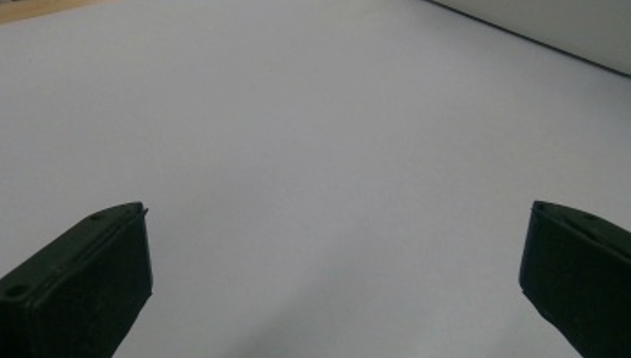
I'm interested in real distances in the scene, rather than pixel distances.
If I drew a straight line from point column 185, row 138 to point column 252, row 83, how long would it be? Use a full sentence.
Point column 252, row 83 lies at a distance from point column 185, row 138 of about 7.3 cm.
From the camera's viewpoint, is point column 462, row 6 closer in than point column 96, row 147? Return a boolean.
false
Find the depth of point column 185, row 138. Use a full sentence.
Point column 185, row 138 is at a depth of 22.2 cm.
Would you say point column 252, row 83 or point column 85, row 290 is farther from the camera? Use a full sentence.
Seen from the camera, of point column 252, row 83 and point column 85, row 290 the further one is point column 252, row 83.
